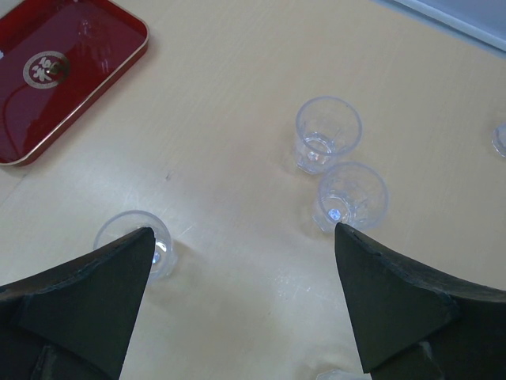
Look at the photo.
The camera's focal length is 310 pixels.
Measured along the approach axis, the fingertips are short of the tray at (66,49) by 31 centimetres.
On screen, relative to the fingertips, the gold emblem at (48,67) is higher.
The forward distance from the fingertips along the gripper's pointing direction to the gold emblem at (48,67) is 28 centimetres.
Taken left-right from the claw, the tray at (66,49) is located 23 centimetres left.
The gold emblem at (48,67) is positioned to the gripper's left.
